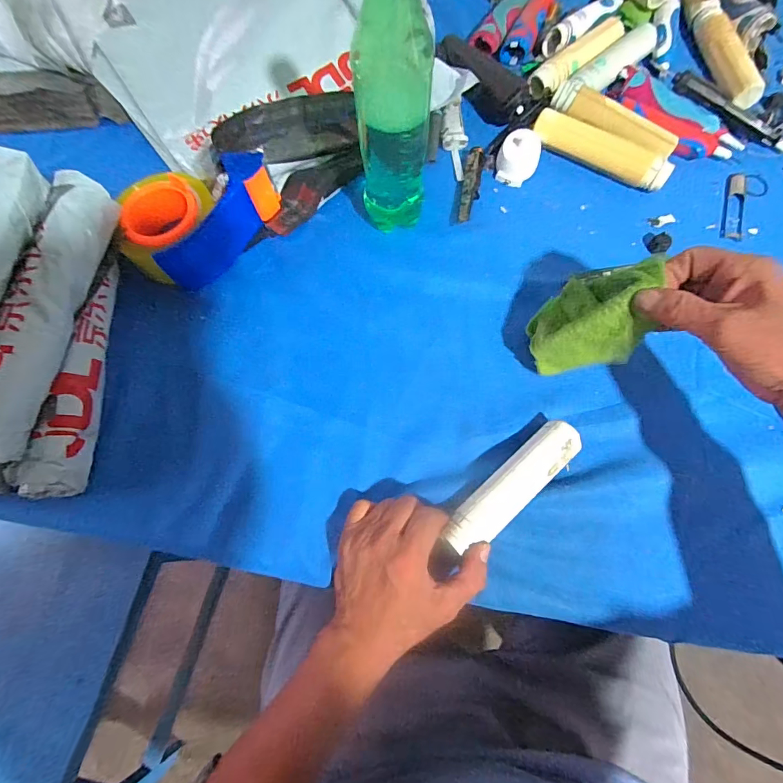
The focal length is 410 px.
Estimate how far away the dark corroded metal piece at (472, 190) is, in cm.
45.5
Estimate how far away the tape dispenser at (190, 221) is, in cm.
42.3
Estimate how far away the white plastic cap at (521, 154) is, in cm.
46.1
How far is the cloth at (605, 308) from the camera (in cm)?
34.1
